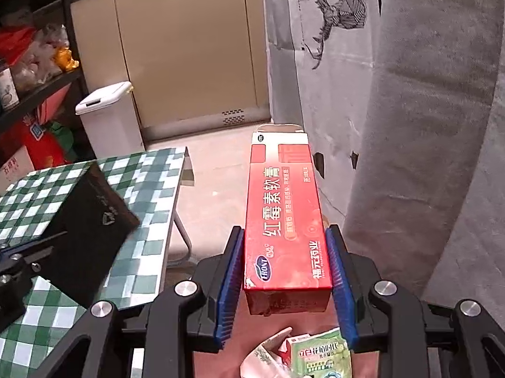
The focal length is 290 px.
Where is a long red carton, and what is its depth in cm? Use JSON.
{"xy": [283, 214], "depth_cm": 12.5}
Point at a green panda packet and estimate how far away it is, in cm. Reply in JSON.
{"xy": [323, 374], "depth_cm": 33.1}
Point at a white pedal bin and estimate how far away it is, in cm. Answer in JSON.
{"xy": [112, 121], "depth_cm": 92.7}
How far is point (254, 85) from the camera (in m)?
1.256
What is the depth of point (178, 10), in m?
1.001
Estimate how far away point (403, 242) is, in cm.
27.9
